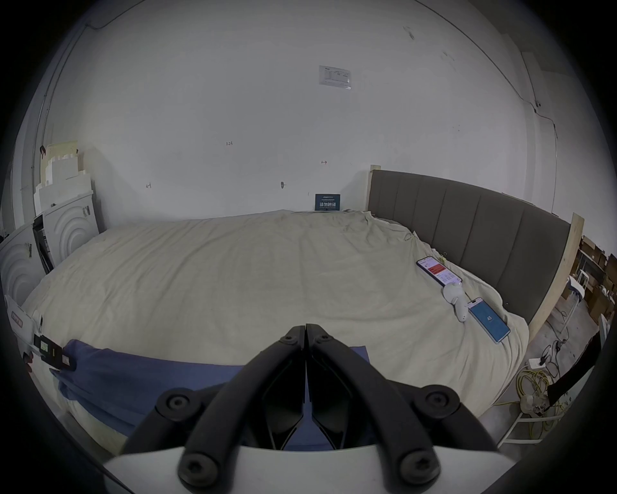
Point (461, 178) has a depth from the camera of 135.7 centimeters.
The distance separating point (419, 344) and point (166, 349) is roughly 49.3 centimeters.
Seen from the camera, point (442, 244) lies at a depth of 57.2 centimeters.
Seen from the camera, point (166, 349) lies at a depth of 24.3 centimeters.
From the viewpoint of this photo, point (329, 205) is 124.3 centimeters away.
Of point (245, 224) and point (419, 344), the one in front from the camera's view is point (419, 344).
